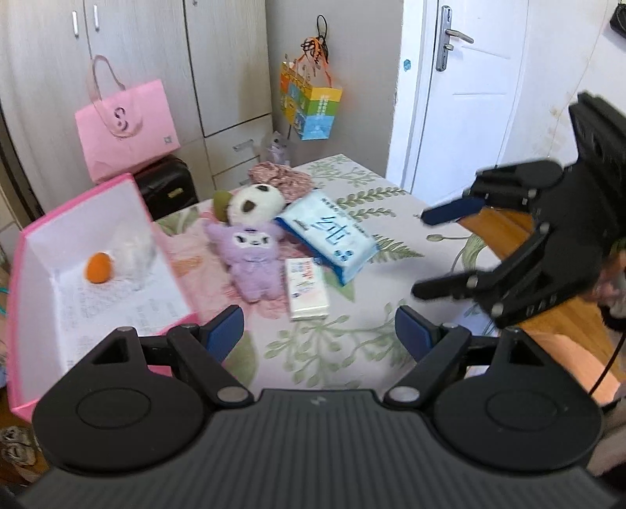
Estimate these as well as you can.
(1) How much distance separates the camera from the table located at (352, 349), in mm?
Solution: 290 mm
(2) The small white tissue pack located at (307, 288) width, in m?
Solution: 0.044 m
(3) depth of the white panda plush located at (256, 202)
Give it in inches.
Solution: 14.9 in
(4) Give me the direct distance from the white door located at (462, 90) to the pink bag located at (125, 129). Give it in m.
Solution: 1.139 m
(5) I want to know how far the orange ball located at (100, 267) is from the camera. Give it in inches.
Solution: 12.8 in
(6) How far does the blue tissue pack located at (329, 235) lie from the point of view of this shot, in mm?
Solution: 369 mm
